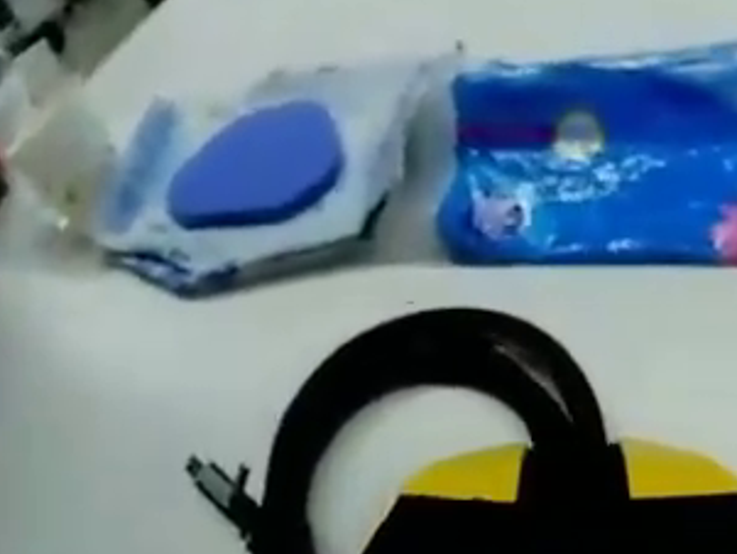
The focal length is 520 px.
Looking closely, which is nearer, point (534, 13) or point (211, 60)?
point (534, 13)

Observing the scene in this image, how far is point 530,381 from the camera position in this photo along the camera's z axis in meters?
0.134

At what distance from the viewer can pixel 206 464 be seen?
0.176 m

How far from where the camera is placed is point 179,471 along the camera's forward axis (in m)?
0.181

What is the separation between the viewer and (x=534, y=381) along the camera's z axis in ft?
0.437

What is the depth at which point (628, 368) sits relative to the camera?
0.130m

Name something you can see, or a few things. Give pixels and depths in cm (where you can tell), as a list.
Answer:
- disc [258, 172]: 24.1 cm
- coiled black cable [434, 339]

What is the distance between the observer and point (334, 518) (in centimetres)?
14.6

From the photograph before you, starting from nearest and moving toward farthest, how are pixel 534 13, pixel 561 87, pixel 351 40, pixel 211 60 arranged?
1. pixel 561 87
2. pixel 534 13
3. pixel 351 40
4. pixel 211 60

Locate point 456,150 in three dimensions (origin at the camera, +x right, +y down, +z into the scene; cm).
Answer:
(3.2, -4.6, 18.5)

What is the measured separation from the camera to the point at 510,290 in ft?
0.530

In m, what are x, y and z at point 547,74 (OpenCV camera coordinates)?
(0.060, -0.071, 0.164)

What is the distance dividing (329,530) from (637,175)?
0.498 ft

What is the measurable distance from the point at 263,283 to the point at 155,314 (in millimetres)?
67

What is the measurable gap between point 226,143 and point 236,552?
0.198 meters

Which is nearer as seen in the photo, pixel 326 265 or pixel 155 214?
pixel 326 265

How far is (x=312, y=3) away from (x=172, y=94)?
0.138 meters

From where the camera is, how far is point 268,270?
0.709 feet
